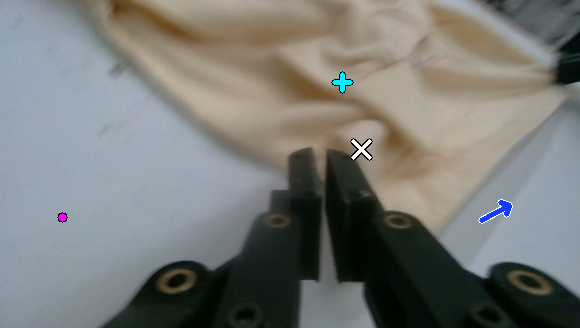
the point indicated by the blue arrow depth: 7.7 inches.
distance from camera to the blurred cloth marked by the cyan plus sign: 7.8 inches.
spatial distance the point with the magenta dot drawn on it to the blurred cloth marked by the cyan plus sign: 6.6 inches.
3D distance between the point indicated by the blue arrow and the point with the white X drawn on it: 4.4 inches.
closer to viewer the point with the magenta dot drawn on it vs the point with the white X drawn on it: The point with the magenta dot drawn on it.
